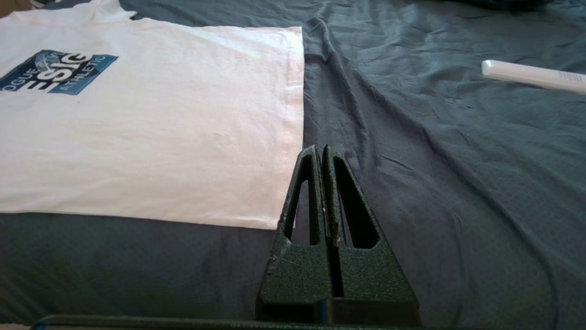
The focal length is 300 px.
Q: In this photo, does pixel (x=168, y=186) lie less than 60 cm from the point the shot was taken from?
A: yes
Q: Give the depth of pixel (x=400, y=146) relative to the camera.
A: 39.2 cm
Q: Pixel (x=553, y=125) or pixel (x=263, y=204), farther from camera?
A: pixel (x=553, y=125)
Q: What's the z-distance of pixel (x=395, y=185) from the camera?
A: 34.6 cm
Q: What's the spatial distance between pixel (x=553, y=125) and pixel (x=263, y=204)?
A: 45.6 cm
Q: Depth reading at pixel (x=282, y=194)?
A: 33.0 cm
